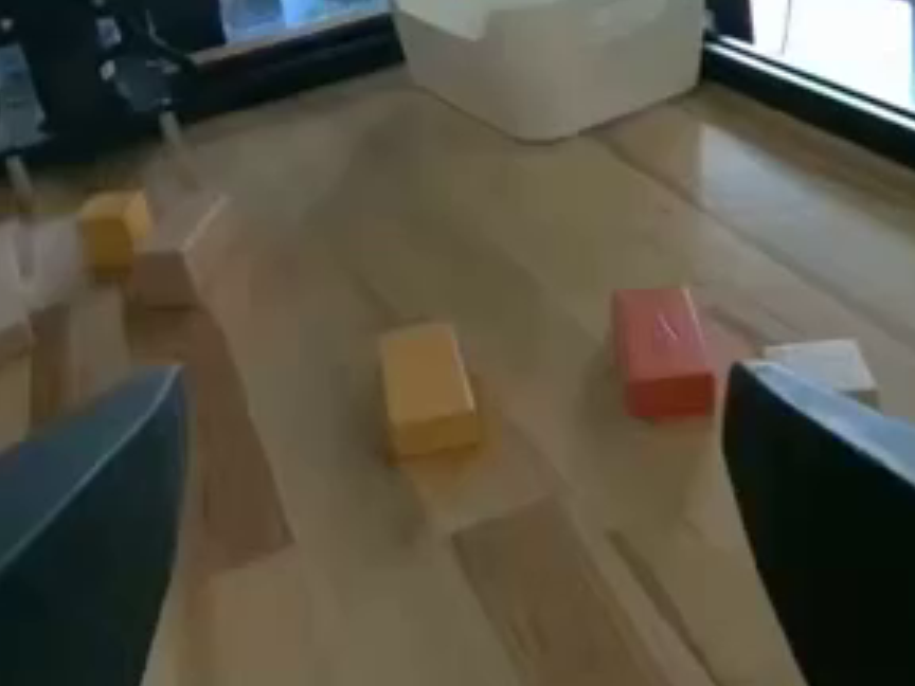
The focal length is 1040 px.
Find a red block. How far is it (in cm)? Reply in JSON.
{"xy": [662, 357], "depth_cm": 35.8}
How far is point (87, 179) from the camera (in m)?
0.667
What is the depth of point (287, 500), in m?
0.350
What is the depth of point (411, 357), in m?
0.388
